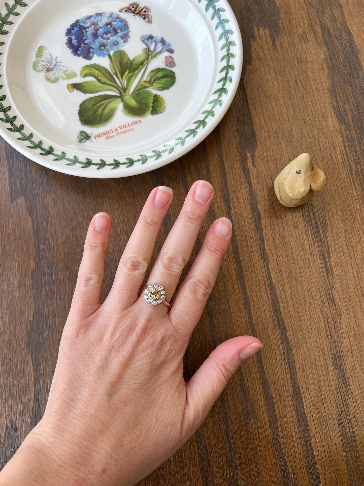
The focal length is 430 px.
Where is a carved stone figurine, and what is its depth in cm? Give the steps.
Pixel: (298, 181)
Edge pixels: (280, 202), (314, 165)
Apparent size = sqrt((314 - 280)**2 + (202 - 165)**2) = 50 px
Real size ~ 3.2 cm
Depth = focal length * real size / apparent size = 430 * 3.2 / 50 = 27.5 cm
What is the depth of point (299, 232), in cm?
29.8
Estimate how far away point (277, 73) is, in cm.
32.7
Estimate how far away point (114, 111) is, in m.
0.315
